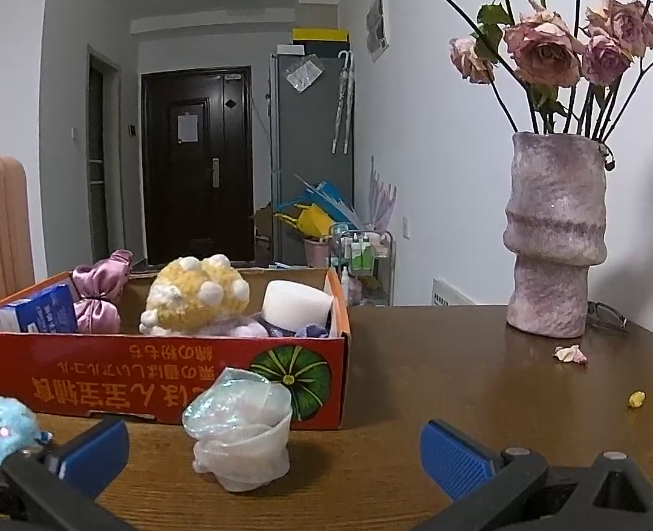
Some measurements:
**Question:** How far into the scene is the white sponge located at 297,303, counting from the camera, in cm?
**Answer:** Approx. 39 centimetres

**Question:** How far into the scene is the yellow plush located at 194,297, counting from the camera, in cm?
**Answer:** Approx. 32 centimetres

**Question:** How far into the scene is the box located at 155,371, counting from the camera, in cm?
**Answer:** Approx. 28 centimetres

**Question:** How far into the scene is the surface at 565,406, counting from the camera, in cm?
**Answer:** Approx. 33 centimetres

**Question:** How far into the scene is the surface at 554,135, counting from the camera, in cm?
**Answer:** Approx. 45 centimetres

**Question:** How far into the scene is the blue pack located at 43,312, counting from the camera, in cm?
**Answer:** Approx. 31 centimetres

